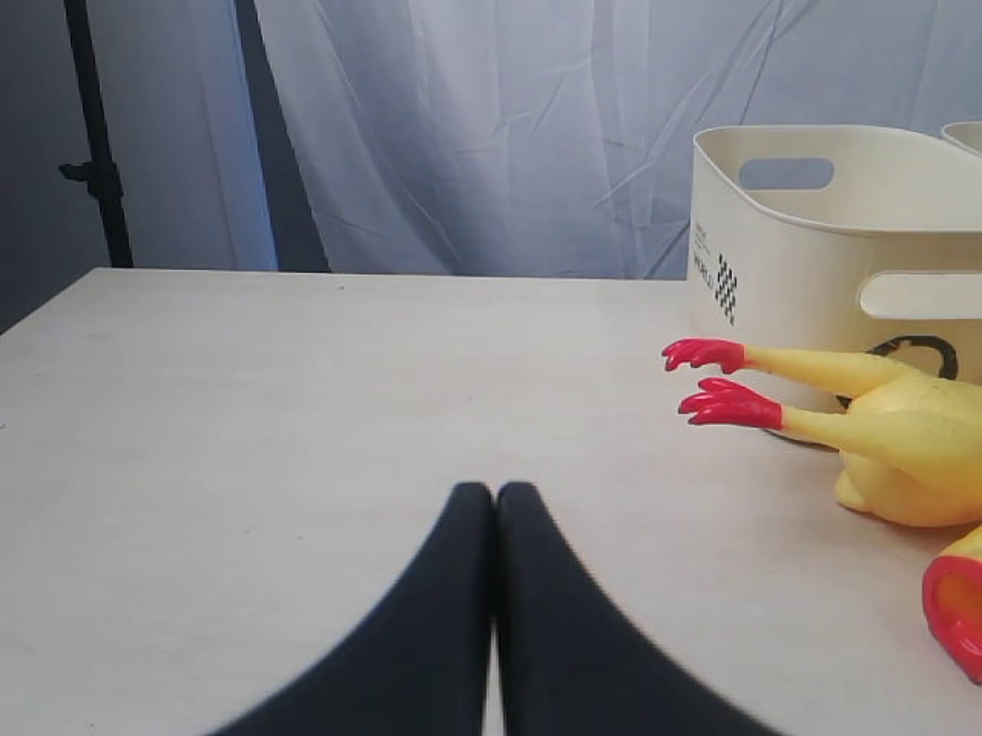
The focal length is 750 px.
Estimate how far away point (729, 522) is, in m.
0.407
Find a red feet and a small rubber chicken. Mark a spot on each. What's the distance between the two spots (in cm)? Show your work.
Red feet: pixel (728, 353), depth ~ 39.1 cm
Small rubber chicken: pixel (906, 437), depth ~ 35.3 cm
Difference in the image plane ~ 7.9 cm
Depth difference = 39.1 - 35.3 = 3.8 cm
Distance = sqrt(difference in the image plane**2 + depth difference**2) = sqrt(7.9**2 + 3.8**2) = 8.8 cm
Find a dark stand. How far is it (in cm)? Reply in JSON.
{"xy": [100, 175], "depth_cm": 77.1}
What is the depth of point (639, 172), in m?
0.809
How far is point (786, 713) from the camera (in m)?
0.308
